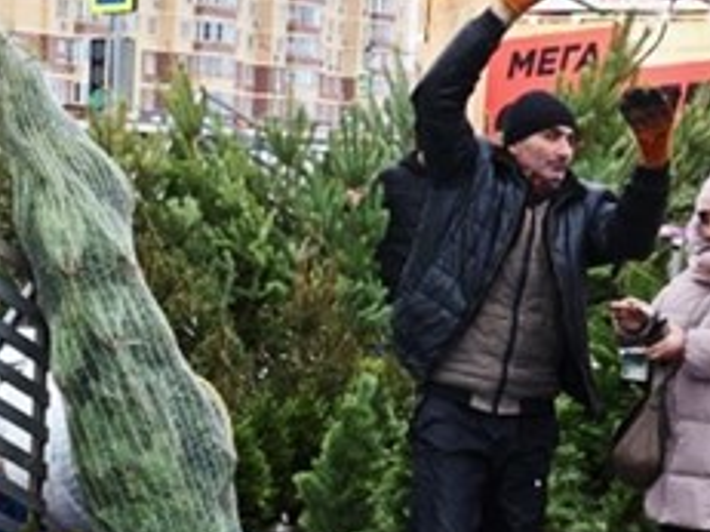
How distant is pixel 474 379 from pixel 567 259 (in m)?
0.37

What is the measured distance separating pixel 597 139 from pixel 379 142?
1.13 metres

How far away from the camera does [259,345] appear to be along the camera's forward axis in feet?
20.0

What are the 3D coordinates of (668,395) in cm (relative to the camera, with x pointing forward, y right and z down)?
(404, 83, 35)

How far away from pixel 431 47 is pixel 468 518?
12.6m

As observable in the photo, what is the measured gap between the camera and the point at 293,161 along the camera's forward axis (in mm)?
6841

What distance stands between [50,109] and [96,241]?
37cm

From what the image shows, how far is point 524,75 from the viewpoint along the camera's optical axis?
49.2 ft

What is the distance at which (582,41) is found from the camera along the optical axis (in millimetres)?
14750

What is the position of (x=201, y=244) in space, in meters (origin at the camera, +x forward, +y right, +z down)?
(6.05, -0.66, -0.09)

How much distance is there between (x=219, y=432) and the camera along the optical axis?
3.34m

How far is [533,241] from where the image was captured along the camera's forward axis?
372cm

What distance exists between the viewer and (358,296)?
6218mm

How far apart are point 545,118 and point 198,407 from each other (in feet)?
3.84

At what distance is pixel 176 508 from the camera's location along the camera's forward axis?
10.5 feet

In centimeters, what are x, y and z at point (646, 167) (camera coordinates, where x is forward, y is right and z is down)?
(358, 68, -23)

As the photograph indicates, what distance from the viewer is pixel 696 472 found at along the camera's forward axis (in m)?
3.94
